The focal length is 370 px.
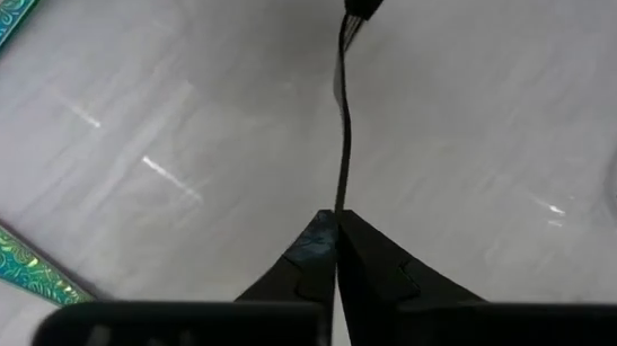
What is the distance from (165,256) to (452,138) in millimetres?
140

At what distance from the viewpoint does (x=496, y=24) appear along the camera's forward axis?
180 mm

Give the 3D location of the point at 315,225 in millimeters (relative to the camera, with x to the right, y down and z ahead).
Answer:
(2, 13, 93)

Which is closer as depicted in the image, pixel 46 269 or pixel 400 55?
pixel 46 269

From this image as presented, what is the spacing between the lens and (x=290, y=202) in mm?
160

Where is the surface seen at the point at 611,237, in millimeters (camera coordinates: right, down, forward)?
(160, 34, 196)

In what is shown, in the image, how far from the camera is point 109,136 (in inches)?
5.65

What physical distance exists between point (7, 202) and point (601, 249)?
277mm

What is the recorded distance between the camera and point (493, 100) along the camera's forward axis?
18.0 cm

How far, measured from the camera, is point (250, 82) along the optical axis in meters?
0.155

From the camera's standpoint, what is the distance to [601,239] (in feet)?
0.638

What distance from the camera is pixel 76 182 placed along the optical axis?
0.141 meters

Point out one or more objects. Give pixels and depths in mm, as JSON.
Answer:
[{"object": "slim black fork", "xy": [345, 142], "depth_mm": 164}]

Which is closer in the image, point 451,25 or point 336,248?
point 336,248

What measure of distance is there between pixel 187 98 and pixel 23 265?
0.090 metres

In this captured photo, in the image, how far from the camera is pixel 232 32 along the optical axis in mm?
153

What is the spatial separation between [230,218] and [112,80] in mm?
74

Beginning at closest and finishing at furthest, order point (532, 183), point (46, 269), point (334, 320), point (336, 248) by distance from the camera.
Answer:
point (336, 248), point (46, 269), point (334, 320), point (532, 183)
